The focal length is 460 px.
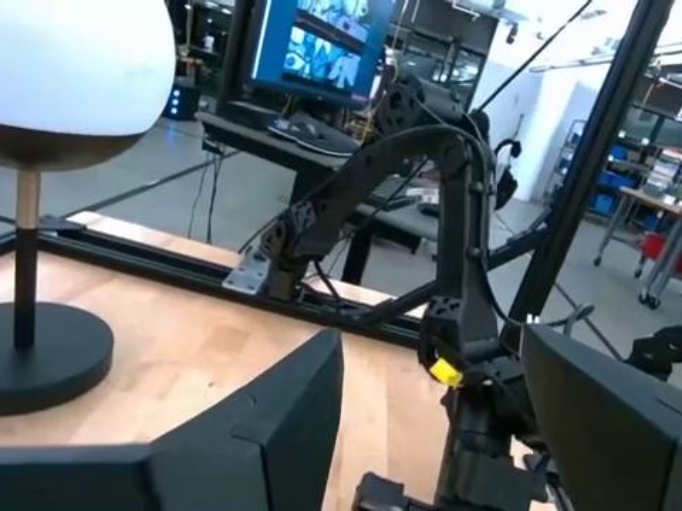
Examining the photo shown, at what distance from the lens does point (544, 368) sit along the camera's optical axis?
89mm

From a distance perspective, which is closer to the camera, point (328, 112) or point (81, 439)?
point (81, 439)

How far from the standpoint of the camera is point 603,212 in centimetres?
540.4

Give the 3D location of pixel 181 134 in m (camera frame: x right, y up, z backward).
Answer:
(-1.779, 1.364, -5.374)

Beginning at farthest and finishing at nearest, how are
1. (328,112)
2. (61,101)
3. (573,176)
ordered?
1. (328,112)
2. (573,176)
3. (61,101)

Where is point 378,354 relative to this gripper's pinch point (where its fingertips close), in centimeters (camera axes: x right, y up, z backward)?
(3.4, -12.1, -54.7)

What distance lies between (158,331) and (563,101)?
5.813m

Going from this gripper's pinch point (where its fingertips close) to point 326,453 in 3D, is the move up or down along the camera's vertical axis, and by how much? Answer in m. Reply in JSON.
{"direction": "down", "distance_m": 0.018}

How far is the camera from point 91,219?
815 mm

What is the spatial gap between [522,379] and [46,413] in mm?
410

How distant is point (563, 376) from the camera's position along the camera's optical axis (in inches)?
3.21

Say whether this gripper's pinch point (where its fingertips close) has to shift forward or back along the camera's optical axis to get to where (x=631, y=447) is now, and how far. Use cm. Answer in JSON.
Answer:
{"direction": "back", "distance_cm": 4.6}

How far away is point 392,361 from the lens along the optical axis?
0.644 metres

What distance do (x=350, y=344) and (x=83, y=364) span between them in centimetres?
32.9

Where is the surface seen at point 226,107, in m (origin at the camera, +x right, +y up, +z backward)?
(-0.313, 0.411, -1.313)

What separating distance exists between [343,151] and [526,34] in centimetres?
515.1

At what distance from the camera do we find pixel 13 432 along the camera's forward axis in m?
0.400

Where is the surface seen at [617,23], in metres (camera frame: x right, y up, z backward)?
(3.066, 2.585, -4.808)

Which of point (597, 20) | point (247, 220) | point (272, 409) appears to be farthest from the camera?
point (597, 20)

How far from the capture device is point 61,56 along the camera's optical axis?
0.320m

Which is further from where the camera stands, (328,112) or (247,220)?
(247,220)

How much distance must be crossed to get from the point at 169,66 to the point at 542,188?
5.853 m

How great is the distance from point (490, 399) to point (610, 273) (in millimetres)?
5306

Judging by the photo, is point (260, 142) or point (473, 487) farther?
point (260, 142)

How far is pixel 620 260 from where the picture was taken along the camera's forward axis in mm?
5373

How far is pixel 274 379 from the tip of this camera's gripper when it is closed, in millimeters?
43

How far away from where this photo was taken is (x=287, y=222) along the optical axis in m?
0.645
